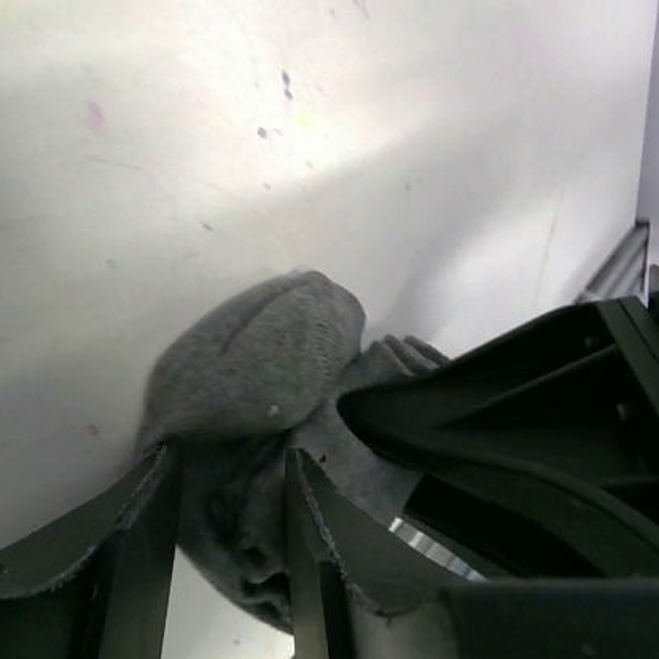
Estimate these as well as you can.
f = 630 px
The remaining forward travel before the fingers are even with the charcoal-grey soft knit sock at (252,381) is 0.018m.
